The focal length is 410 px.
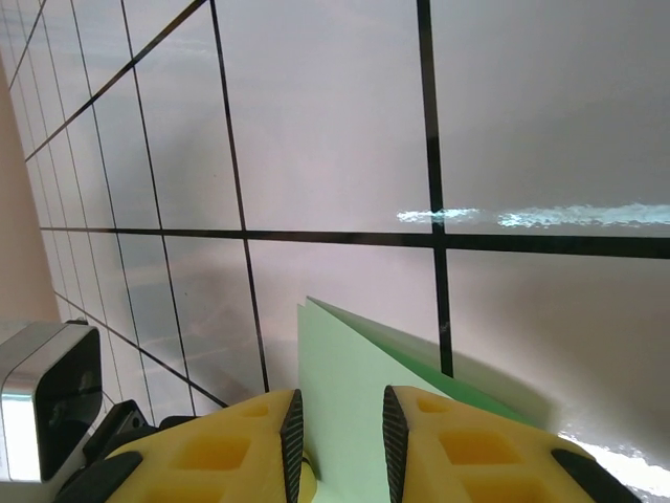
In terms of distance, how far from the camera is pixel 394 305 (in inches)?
4.96

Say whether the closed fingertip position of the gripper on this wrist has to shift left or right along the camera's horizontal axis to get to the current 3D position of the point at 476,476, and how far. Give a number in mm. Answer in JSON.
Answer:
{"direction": "right", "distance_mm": 18}

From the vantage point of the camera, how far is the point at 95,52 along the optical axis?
284 millimetres

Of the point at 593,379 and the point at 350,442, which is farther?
the point at 350,442

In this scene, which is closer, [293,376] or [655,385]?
[655,385]

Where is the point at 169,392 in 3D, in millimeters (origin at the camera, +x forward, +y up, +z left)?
(309, -102, 124)

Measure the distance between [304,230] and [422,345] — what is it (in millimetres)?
60

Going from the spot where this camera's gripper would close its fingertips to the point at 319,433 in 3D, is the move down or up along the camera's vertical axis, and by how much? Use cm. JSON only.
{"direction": "down", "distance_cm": 3.8}

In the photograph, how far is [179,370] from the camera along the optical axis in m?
0.282

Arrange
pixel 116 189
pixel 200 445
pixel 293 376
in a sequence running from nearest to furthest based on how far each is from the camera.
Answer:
pixel 200 445 → pixel 293 376 → pixel 116 189

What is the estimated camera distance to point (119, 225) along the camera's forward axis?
0.319 meters

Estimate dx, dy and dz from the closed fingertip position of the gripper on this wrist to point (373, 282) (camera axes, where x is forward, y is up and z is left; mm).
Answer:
(38, 26, -10)

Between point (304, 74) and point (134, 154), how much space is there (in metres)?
0.177

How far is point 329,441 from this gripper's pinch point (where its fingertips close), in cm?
8.2

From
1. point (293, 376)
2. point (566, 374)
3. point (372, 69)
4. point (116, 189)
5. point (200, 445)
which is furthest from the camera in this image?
point (116, 189)

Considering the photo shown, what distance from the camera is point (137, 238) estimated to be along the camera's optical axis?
0.293 meters

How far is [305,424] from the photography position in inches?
6.96

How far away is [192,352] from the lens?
0.259m

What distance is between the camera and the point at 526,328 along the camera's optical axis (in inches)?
3.82

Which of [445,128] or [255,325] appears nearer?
[445,128]

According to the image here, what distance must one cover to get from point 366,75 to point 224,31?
8.1cm

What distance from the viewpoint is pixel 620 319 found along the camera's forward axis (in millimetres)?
82

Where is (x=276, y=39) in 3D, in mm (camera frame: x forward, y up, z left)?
(142, 75, 20)

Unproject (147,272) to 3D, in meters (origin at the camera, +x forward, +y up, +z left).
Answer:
(0.292, -0.012, 0.133)

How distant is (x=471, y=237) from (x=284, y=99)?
8.4cm

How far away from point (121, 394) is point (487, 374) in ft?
1.420
